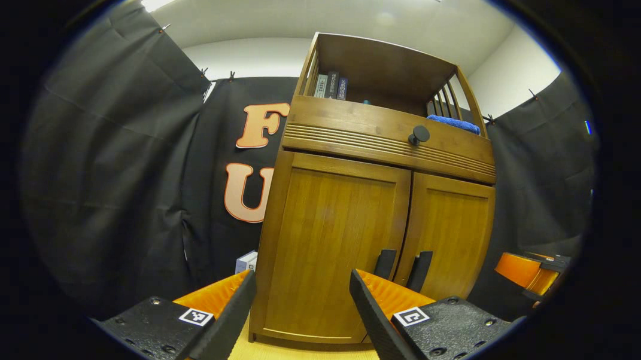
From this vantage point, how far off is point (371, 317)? 79 mm
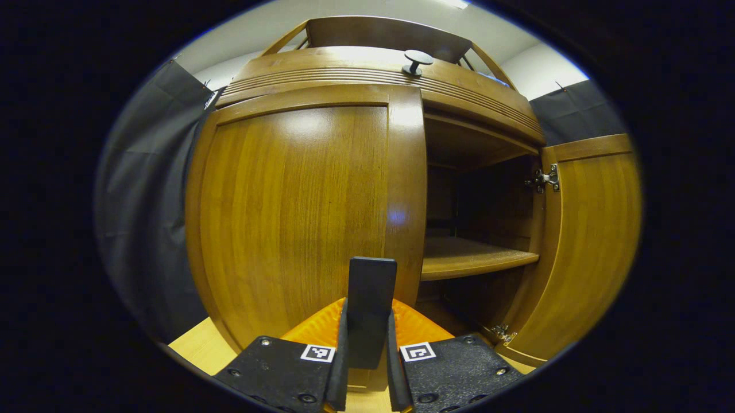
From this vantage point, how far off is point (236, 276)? 148 mm
